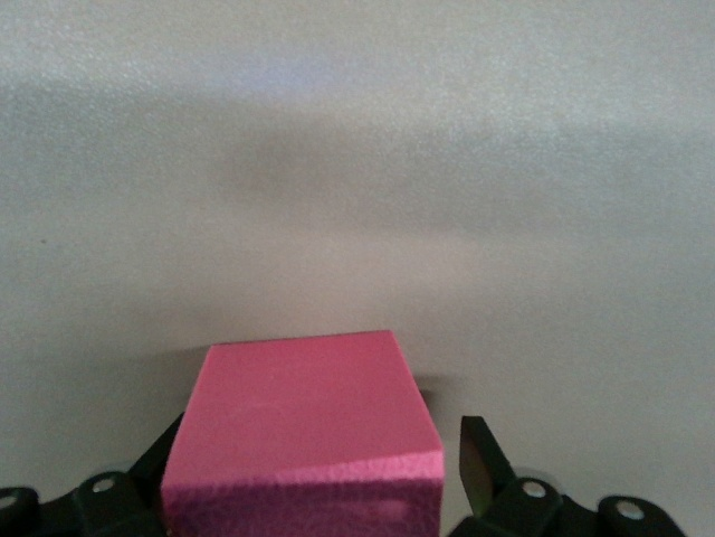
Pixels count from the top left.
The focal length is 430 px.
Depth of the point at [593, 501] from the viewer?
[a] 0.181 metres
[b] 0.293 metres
[a] 0.181 metres
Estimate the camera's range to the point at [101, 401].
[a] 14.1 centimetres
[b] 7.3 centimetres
[a] 14.1 centimetres
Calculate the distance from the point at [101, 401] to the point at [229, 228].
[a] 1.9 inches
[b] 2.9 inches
[b] 2.9 inches
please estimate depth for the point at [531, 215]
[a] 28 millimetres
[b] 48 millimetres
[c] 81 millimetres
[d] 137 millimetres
[d] 137 millimetres
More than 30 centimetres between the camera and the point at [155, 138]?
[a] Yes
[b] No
[b] No
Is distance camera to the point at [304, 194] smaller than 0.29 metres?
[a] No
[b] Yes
[b] Yes
